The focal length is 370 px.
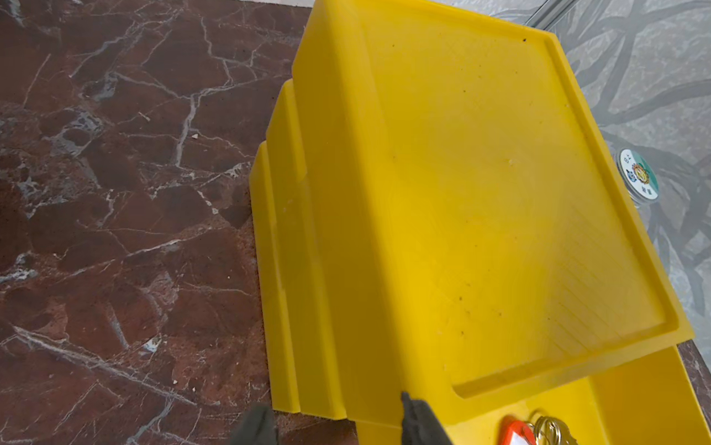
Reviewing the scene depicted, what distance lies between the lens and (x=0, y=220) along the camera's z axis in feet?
0.901

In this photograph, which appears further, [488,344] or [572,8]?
[572,8]

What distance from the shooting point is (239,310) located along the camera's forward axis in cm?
33.0

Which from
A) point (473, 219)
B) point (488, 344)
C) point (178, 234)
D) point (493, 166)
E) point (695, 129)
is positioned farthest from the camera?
point (695, 129)

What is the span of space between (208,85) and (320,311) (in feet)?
0.990

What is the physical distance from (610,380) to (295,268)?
21.8cm

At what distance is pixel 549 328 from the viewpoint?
0.176 metres

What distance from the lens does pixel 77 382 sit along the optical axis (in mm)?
264

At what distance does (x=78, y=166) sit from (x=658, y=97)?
0.850m

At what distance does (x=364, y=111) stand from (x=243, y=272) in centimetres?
22.6

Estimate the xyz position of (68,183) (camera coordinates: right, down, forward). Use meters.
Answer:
(-0.245, -0.031, 0.304)

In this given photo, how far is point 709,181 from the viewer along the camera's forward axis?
0.622m

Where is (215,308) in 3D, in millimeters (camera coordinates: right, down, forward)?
(-123, 70, 322)

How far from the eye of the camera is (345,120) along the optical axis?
174 mm

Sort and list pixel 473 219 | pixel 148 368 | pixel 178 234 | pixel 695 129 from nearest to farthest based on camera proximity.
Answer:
pixel 473 219, pixel 148 368, pixel 178 234, pixel 695 129

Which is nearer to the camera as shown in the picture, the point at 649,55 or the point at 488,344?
the point at 488,344

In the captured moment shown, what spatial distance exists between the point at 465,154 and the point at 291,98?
11.9cm

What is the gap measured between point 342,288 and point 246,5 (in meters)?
0.420

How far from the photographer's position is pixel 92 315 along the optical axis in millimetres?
281

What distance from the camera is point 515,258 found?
0.596 feet

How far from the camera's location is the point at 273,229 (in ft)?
0.949

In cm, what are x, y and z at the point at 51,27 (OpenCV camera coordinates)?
(-29.7, -17.8, 34.1)
